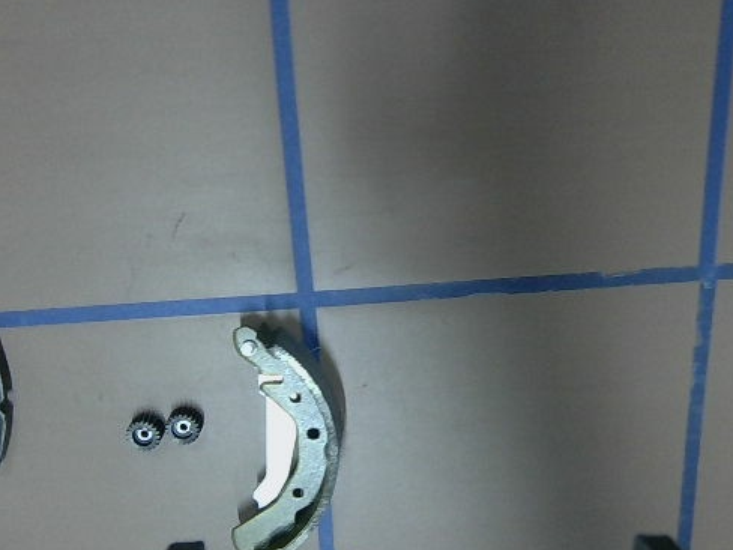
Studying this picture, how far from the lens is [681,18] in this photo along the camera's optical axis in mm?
412

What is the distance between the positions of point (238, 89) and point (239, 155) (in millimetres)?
39

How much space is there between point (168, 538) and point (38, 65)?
31.9 centimetres

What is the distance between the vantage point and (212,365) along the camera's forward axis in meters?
0.454

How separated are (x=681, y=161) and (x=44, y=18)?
1.274 feet

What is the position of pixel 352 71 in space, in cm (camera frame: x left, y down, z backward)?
(0.8, -12.0, -41.8)

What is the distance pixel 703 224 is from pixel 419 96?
0.634 ft

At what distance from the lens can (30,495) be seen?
472mm

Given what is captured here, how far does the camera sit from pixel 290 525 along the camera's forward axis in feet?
1.513

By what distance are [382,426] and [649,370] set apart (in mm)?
179

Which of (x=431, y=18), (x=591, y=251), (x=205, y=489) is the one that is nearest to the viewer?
(x=431, y=18)

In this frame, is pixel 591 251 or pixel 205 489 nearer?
pixel 591 251

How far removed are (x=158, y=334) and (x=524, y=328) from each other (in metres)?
0.237

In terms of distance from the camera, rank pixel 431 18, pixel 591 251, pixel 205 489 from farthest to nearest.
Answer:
pixel 205 489 → pixel 591 251 → pixel 431 18

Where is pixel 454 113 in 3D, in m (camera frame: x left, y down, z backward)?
(-0.053, -0.097, -0.423)

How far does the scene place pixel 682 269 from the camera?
0.441 meters

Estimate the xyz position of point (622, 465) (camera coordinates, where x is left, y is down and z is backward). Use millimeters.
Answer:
(-174, 129, -469)

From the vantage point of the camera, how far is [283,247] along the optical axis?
0.439 m

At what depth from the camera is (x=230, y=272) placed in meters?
0.442

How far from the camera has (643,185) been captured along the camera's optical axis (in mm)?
431

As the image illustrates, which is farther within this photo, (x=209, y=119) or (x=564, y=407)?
(x=564, y=407)

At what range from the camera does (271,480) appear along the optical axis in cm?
46.1

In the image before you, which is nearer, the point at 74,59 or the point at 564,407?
the point at 74,59
